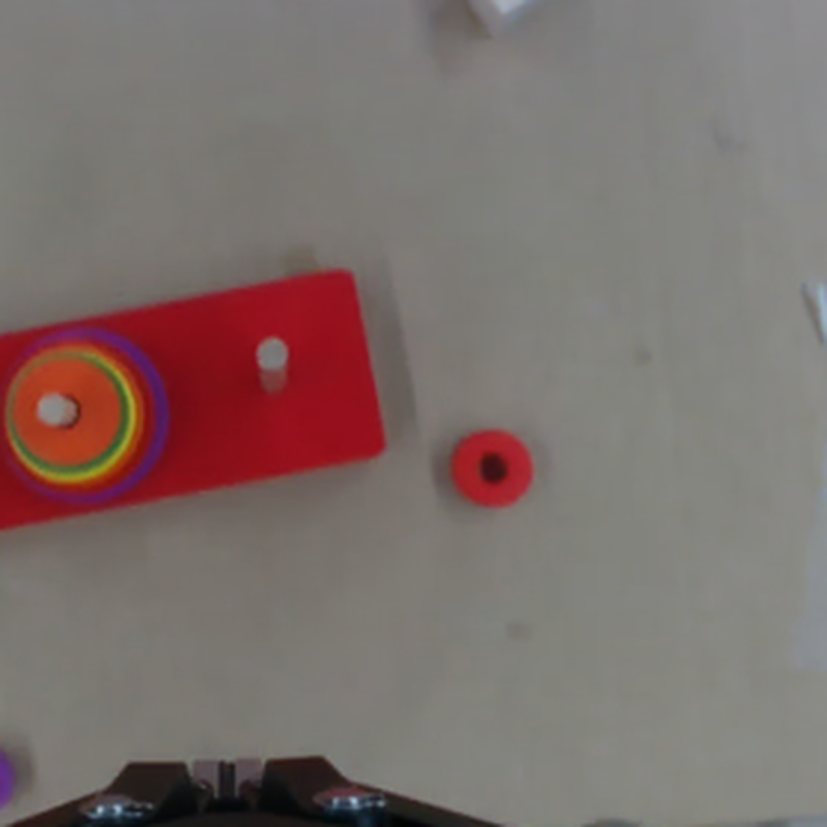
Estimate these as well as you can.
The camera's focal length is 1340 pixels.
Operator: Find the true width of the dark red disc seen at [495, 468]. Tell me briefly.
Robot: That'd be about 2.4cm.
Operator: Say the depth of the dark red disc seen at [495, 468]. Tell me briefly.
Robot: Roughly 42.1cm.
